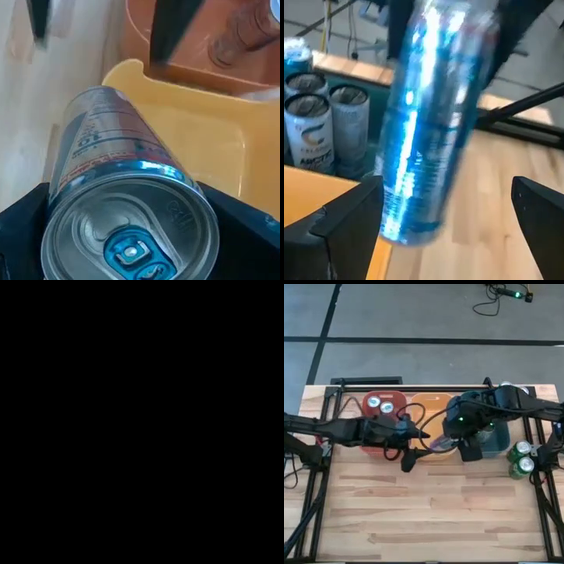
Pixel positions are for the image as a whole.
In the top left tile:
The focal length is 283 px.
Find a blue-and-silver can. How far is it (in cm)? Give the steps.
Position in the image: (123, 223)
Edges: (49, 191), (215, 215)
Apparent size = √((215 - 49)² + (215 - 191)²) = 168 px
True size ≈ 4.6 cm
Distance from the camera = focal length · true size / apparent size = 283 · 4.6 / 168 = 7.7 cm
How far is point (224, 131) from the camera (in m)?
0.436
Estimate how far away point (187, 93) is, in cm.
36.7
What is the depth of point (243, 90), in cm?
39.7
